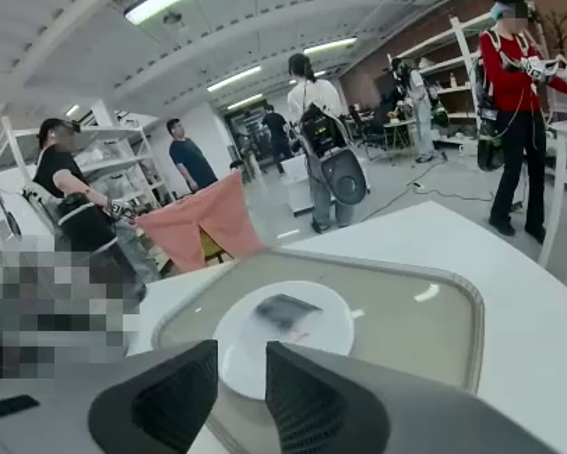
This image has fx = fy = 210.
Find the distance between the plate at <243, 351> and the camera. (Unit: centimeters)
20.3

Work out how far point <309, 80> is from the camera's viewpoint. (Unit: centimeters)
151.4

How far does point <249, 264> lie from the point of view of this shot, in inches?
14.7

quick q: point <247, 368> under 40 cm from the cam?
Yes

